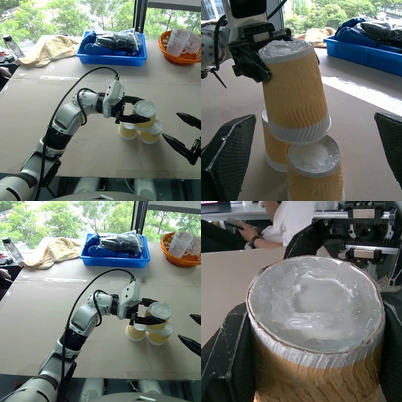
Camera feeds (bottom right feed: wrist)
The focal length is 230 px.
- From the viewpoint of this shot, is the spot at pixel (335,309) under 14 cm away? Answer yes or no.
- Yes.
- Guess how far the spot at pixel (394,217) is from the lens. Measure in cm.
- 17.0 cm.
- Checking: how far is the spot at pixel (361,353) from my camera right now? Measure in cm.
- 6.7 cm.
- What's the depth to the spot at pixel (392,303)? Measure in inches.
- 3.3 in.
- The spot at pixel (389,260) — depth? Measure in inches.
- 7.2 in.
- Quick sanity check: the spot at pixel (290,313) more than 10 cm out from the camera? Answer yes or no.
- No.
